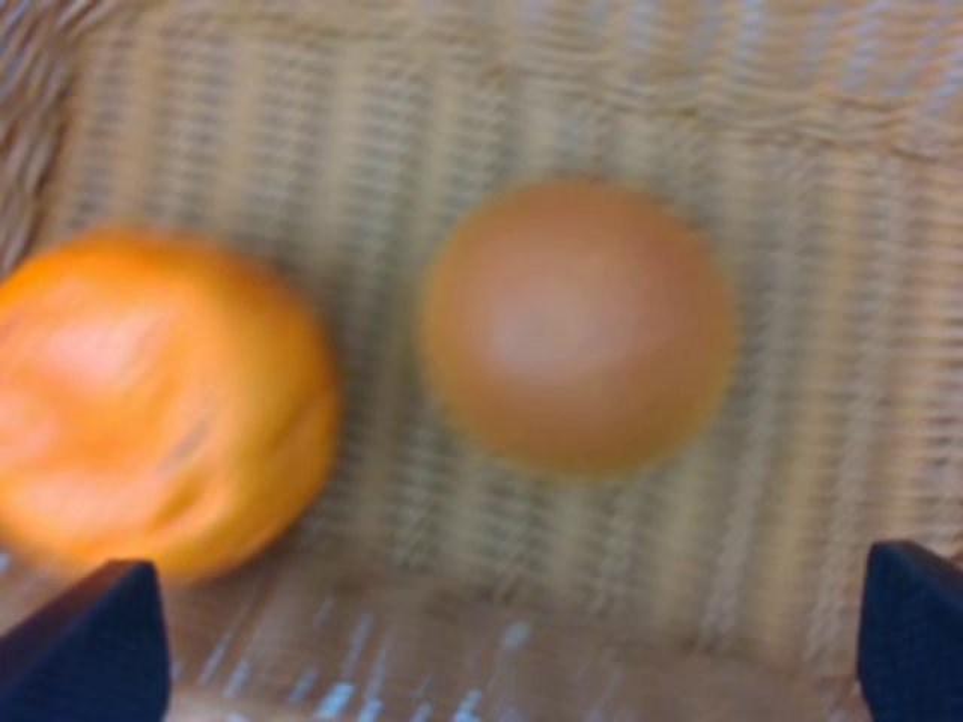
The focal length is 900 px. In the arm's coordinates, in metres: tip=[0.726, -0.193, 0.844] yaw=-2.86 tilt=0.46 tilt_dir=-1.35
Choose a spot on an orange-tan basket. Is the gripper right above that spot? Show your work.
Orange-tan basket: pixel (325, 134)
Spot straight below the gripper: (486, 523)
Offset right in the image: about -0.038 m
Offset up in the image: about 0.094 m
Image right, in the arm's axes = (cos(yaw), sin(yaw)) = (cos(-2.86), sin(-2.86)) = (-0.961, -0.278)
Image up, in the arm's axes = (-sin(yaw), cos(yaw)) = (0.278, -0.961)
Move = offset right * image right + offset up * image up = -0.038 * (-0.961, -0.278) + 0.094 * (0.278, -0.961) = (0.063, -0.080) m
Goal = tip + move = (0.726, -0.193) + (0.063, -0.080) = (0.789, -0.273) m
Length of the move = sqrt(0.063^2 + (-0.080)^2) = 0.102 m
Lined up (within 0.02 m)? 0.102 >= 0.02, so no
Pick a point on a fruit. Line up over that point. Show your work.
Fruit: pixel (169, 382)
Spot straight below the gripper: (486, 523)
Offset right in the image: about -0.058 m
Offset up in the image: about 0.031 m
Image right, in the arm's axes = (cos(yaw), sin(yaw)) = (cos(-2.86), sin(-2.86)) = (-0.961, -0.278)
Image up, in the arm's axes = (-sin(yaw), cos(yaw)) = (0.278, -0.961)
Move = offset right * image right + offset up * image up = -0.058 * (-0.961, -0.278) + 0.031 * (0.278, -0.961) = (0.064, -0.014) m
Goal = tip + move = (0.726, -0.193) + (0.064, -0.014) = (0.790, -0.207) m
Length of the move = sqrt(0.064^2 + (-0.014)^2) = 0.066 m
Already lined up (within 0.02 m)? 0.066 >= 0.02, so no
